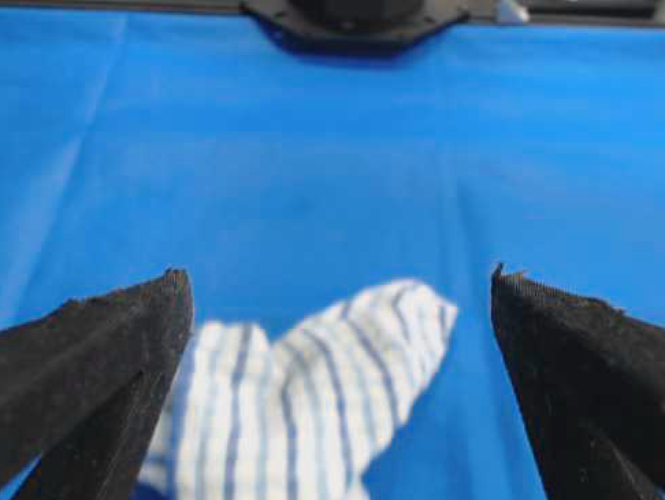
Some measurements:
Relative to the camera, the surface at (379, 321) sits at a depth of 49.6 cm.
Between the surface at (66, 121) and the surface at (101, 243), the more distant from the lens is the surface at (66, 121).
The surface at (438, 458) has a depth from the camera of 45.6 cm.
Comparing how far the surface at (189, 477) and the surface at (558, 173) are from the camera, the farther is the surface at (558, 173).
